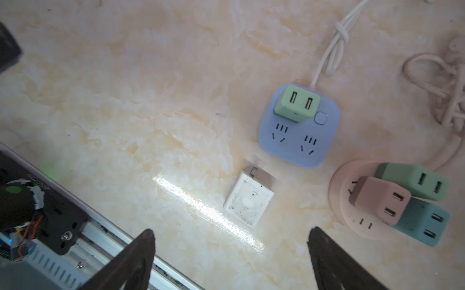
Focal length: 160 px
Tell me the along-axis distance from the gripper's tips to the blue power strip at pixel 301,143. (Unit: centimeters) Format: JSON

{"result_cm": 14.0}

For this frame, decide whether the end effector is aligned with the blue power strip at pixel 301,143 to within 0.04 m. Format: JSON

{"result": false}

